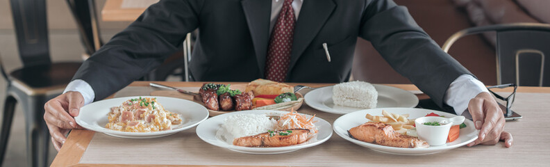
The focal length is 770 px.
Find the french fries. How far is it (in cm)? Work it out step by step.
Location: (394, 121)
Edges: (364, 115), (414, 126)
Span in pixels = √((414 − 364)² + (126 − 115)²) = 51 px
Real span ≈ 9.7 cm
Distance = focal length × real span ÷ span in pixels = 770 × 9.7 ÷ 51 = 146.5 cm
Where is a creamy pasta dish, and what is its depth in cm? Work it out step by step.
Location: (141, 116)
Edges: (107, 115), (180, 117)
Span in pixels = √((180 − 107)² + (117 − 115)²) = 73 px
Real span ≈ 14.0 cm
Distance = focal length × real span ÷ span in pixels = 770 × 14.0 ÷ 73 = 147.7 cm
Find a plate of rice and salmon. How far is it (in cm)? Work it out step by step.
Location: (264, 131)
Edges: (196, 131), (331, 131)
Span in pixels = 331 − 196 = 135 px
Real span ≈ 24.8 cm
Distance = focal length × real span ÷ span in pixels = 770 × 24.8 ÷ 135 = 141.5 cm
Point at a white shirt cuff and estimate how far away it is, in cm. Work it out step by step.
Location: (463, 92)
Edges: (448, 105), (478, 80)
Span in pixels = √((478 − 448)² + (105 − 80)²) = 39 px
Real span ≈ 8.0 cm
Distance = focal length × real span ÷ span in pixels = 770 × 8.0 ÷ 39 = 157.9 cm
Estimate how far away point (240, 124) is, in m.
1.404
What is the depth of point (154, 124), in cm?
145.8
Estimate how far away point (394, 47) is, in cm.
192.8
